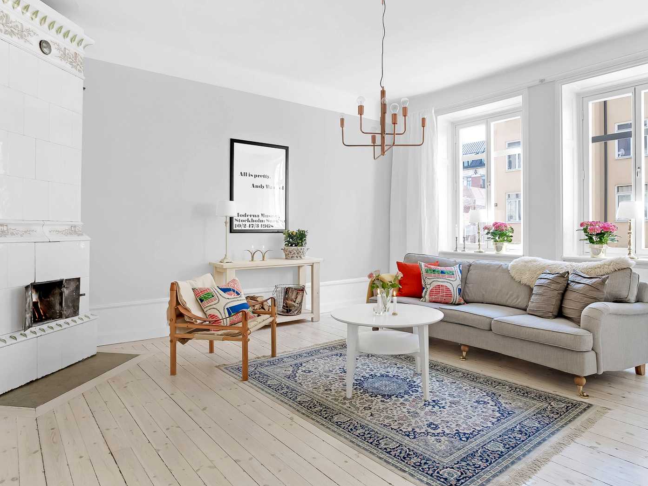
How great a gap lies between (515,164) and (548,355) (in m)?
3.12

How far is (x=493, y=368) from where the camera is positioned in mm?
3508

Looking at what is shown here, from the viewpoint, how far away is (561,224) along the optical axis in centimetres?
467

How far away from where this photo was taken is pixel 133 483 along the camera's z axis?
2.00 metres

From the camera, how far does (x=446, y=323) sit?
12.9 ft

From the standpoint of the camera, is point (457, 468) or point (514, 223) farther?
point (514, 223)

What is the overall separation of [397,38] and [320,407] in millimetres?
3526

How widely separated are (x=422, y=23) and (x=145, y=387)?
3.85 metres

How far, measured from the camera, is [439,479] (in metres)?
1.97

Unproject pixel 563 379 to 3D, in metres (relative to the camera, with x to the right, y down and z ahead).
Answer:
(1.84, 1.04, 3.24)

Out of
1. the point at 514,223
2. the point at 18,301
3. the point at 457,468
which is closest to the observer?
the point at 457,468

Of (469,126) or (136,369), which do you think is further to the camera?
(469,126)

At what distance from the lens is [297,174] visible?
5.68 m

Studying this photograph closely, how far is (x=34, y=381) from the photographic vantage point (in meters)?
3.29

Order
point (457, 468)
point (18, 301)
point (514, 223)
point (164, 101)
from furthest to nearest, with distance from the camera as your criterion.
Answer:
1. point (514, 223)
2. point (164, 101)
3. point (18, 301)
4. point (457, 468)

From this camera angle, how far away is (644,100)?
171 inches

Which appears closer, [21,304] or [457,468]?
[457,468]

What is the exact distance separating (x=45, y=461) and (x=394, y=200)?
17.5 feet

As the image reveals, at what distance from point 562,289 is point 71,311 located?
13.3 ft

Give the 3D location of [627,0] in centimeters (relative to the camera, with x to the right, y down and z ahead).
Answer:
(254, -203, 342)

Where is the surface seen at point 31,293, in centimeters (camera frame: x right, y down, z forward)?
(-213, 36, 326)

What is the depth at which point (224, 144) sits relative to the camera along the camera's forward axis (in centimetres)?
502

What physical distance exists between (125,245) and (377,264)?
3.56 m
